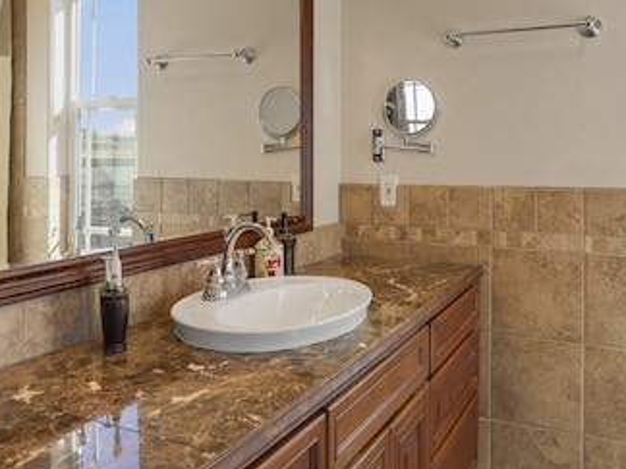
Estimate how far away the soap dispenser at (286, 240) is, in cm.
205.0
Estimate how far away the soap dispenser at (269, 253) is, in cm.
187.0
